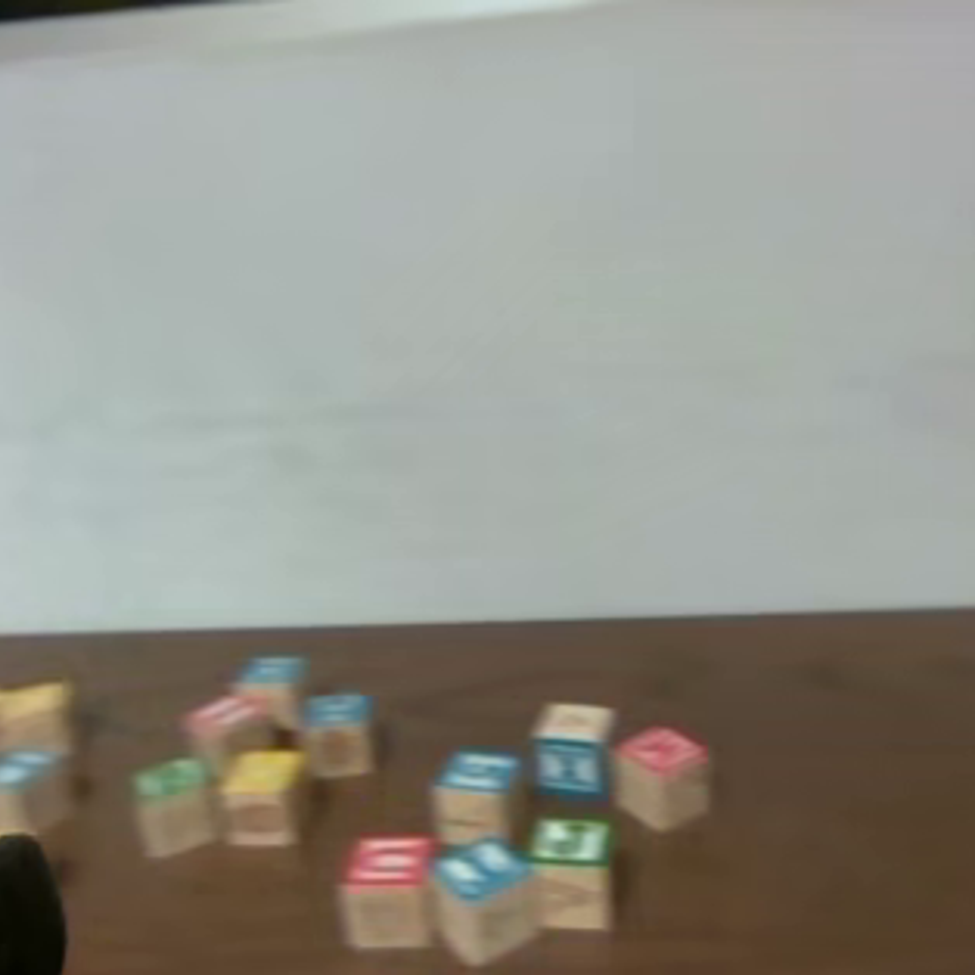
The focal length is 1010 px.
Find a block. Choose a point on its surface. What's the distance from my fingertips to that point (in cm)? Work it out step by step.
Where the fingertips would meet: at (547, 924), depth ≈ 9.5 cm
Block: at (485, 889), depth ≈ 36.7 cm
Ahead = object depth − fingertip depth = 36.7 − 9.5 = 27.2 cm
Right of the fingertips ≈ -2.3 cm
Down from the fingertips ≈ 8.8 cm
Total distance = √(ahead² + right² + down²) = √(27.2² + (-2.3)² + 8.8²) = 28.7 cm
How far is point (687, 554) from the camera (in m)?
0.63
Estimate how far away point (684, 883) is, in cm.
40.9
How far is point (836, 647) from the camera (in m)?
0.59
